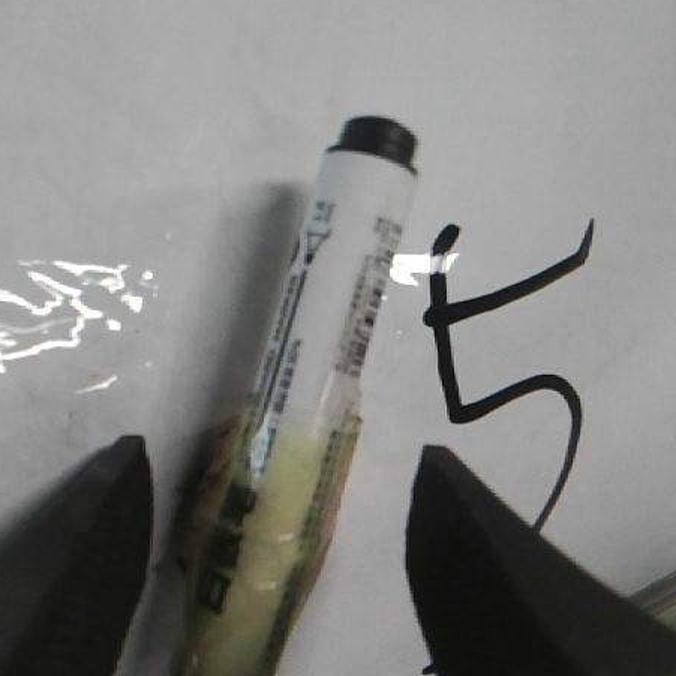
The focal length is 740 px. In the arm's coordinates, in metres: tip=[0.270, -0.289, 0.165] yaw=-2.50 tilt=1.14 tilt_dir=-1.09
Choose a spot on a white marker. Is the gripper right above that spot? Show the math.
White marker: at (326, 391)
Spot straight below the gripper: (278, 496)
Offset right in the picture ≈ 0.000 m
Offset up in the picture ≈ 0.009 m
Picture right, in the arm's axes = (cos(yaw), sin(yaw)) = (cos(-2.50), sin(-2.50)) = (-0.801, -0.598)
Picture up, in the arm's axes = (-sin(yaw), cos(yaw)) = (0.598, -0.801)
Move = offset right × picture right + offset up × picture up = 0.000 × (-0.801, -0.598) + 0.009 × (0.598, -0.801) = (0.005, -0.007) m
Target = tip + move = (0.270, -0.289) + (0.005, -0.007) = (0.275, -0.296) m
Length of the move = √(0.005² + (-0.007)²) = 0.009 m
Lined up (within 0.02 m)? 0.009 < 0.02, so yes
